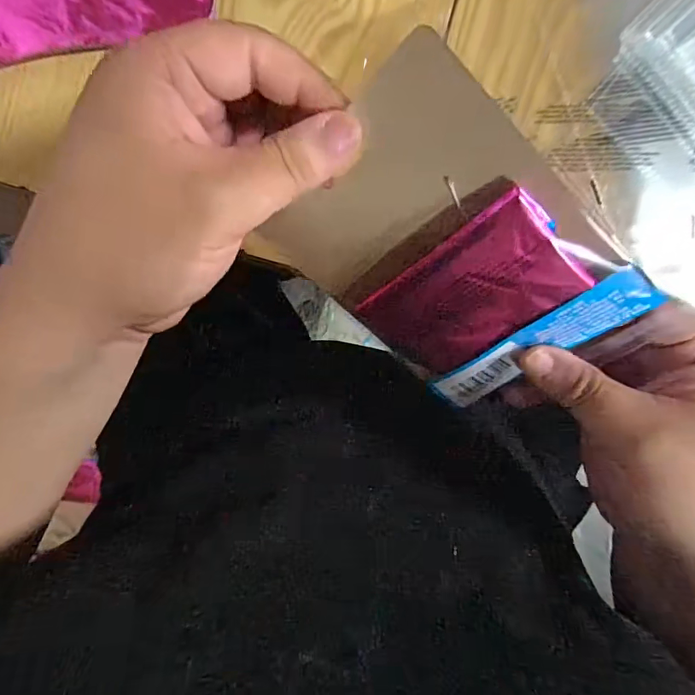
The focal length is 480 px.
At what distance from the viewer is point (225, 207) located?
0.167m

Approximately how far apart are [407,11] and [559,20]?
0.289 feet

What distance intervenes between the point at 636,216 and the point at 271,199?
0.747 ft

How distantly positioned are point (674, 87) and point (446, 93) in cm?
20.2

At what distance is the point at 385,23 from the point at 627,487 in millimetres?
273

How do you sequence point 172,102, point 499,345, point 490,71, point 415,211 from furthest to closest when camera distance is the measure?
1. point 490,71
2. point 499,345
3. point 415,211
4. point 172,102

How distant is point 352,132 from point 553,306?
0.113m

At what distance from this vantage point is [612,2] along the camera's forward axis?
0.900ft

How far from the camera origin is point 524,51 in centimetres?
27.5

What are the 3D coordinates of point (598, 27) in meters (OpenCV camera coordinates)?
(0.144, -0.184, 0.276)

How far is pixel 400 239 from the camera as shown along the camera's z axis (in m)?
0.214

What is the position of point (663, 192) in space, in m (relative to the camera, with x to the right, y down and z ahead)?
(0.185, -0.091, 0.281)

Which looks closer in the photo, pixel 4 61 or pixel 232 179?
pixel 232 179

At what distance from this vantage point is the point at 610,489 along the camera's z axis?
0.226 m

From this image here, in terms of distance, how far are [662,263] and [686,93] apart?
0.321ft

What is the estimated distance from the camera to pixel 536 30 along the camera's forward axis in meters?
0.275

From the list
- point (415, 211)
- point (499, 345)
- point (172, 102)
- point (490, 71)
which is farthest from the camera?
point (490, 71)

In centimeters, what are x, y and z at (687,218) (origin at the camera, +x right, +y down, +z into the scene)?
(20.2, -7.7, 28.5)

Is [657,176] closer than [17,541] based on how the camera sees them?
No

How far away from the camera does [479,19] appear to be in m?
0.274

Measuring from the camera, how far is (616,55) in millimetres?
276

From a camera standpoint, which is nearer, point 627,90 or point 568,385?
point 568,385

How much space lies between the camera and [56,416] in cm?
21.7
